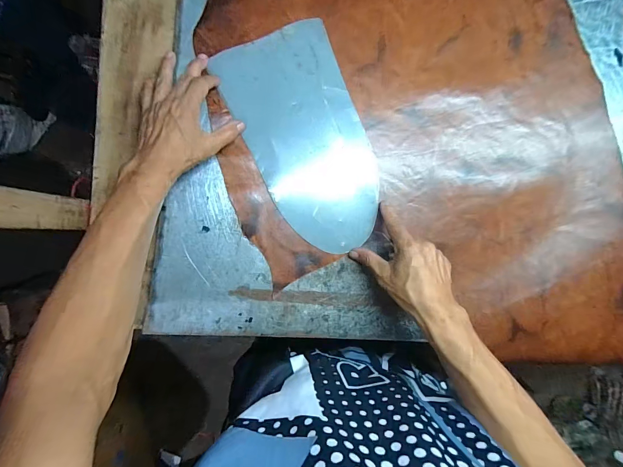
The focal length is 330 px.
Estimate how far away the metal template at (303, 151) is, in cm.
44.9
